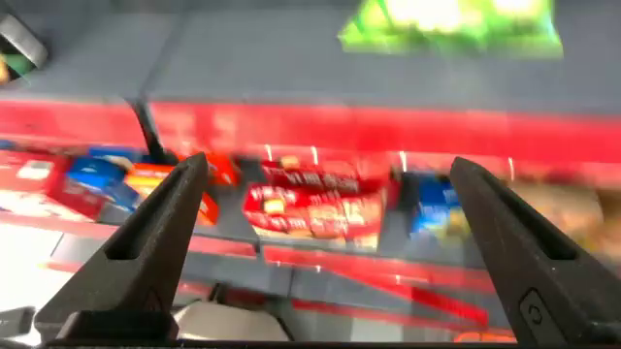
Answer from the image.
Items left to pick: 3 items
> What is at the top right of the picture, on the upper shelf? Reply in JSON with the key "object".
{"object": "bright green package"}
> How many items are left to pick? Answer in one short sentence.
There are 3 items left to pick.
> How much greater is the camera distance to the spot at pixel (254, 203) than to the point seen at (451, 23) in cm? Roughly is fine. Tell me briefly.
That's about 29 cm.
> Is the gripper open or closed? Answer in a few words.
The gripper is open.
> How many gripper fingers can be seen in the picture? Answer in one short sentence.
There are two gripper fingers.
